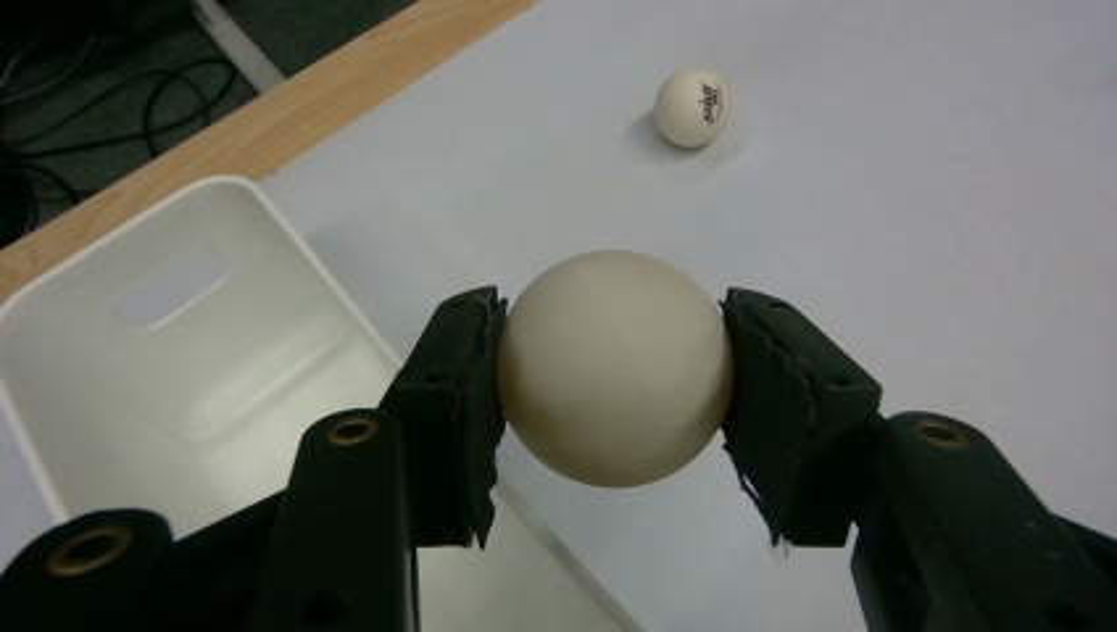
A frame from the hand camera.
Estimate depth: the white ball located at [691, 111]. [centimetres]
28.9 cm
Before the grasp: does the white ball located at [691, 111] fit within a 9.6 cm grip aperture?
yep
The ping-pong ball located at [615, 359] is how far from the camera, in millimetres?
86 mm
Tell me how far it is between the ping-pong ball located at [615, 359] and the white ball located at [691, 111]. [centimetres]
23.9 cm
